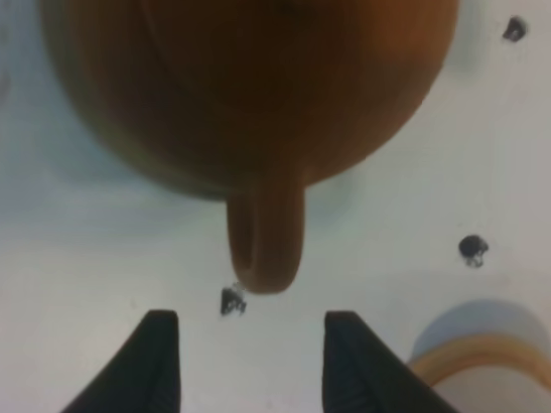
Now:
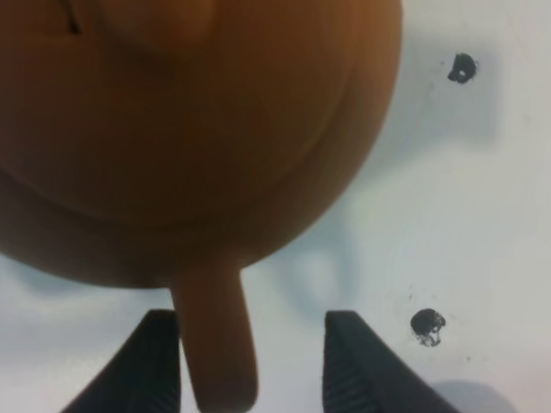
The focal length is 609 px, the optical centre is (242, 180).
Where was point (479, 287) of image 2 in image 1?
[519, 220]
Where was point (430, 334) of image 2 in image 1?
[475, 257]
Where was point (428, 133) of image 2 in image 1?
[483, 84]
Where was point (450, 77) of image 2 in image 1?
[504, 35]
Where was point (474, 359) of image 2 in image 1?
[511, 281]
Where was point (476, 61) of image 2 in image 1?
[527, 25]
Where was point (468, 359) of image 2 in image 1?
[506, 281]
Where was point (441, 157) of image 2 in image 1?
[493, 105]
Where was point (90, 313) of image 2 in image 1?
[197, 219]
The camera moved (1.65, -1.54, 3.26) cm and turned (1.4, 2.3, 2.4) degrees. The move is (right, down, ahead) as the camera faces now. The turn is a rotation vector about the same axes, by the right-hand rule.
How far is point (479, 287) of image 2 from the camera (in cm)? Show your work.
Match in image 1: (519, 220)
Lens distortion: small
Corrected for the turn = (519, 220) rotated by (-1.4, -2.3, -2.4) degrees = (492, 223)
Parallax in y = 223 - 287 = -64 px
Pixels from centre = 223 - 180 = 43 px
Depth = (focal length · move down - pixels from centre · move ahead) / parallax = (609 · (-1.54) - 43 · 3.26) / (-64) = (-937.86 - 140.18) / (-64) = -1078.04 / (-64) = 16.8 cm
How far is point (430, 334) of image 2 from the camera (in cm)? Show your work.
Match in image 1: (475, 257)
Lens distortion: small
Corrected for the turn = (475, 257) rotated by (-1.4, -2.3, -2.4) degrees = (451, 262)
Parallax in y = 262 - 334 = -72 px
Pixels from centre = 262 - 180 = 82 px
Depth = (focal length · move down - pixels from centre · move ahead) / parallax = (609 · (-1.54) - 82 · 3.26) / (-72) = (-937.86 - 267.32) / (-72) = -1205.18 / (-72) = 16.7 cm
